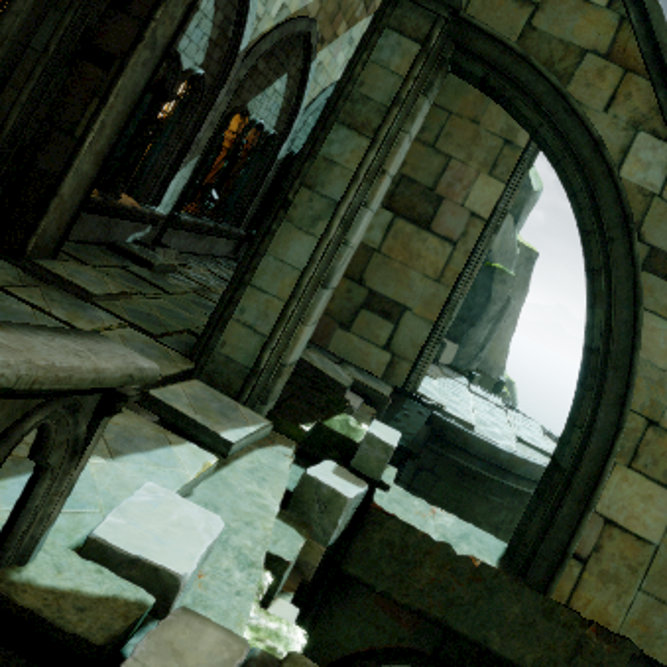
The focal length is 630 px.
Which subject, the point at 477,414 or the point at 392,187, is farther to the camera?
the point at 477,414

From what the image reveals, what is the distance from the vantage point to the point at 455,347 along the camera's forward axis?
16.7 metres

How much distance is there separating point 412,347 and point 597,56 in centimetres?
591

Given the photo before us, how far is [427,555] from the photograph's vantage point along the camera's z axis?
6.60 metres

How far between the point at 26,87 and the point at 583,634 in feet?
26.4

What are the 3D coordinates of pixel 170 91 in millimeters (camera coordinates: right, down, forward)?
(-2446, -3738, 9812)

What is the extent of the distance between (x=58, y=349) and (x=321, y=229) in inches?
169

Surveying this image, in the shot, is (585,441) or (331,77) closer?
(585,441)

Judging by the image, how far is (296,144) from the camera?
16.3 meters

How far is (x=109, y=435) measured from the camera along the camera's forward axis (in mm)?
4900

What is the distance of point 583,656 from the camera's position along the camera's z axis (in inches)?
252

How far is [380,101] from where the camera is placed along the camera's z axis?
6266mm

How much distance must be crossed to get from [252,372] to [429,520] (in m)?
2.43

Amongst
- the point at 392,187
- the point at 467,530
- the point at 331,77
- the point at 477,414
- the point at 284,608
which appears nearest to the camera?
the point at 284,608

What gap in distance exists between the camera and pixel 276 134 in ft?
47.4

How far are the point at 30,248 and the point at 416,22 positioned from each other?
4823 mm

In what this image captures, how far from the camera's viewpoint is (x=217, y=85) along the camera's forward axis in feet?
36.2

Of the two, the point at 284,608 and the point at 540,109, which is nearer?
the point at 284,608

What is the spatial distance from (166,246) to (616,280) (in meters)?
8.38

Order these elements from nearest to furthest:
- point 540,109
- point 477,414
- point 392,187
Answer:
point 540,109 → point 392,187 → point 477,414

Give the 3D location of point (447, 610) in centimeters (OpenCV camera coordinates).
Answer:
(119, 272, 663)

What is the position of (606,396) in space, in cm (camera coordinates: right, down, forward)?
(280, 65, 620)

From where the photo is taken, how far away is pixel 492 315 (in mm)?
16642
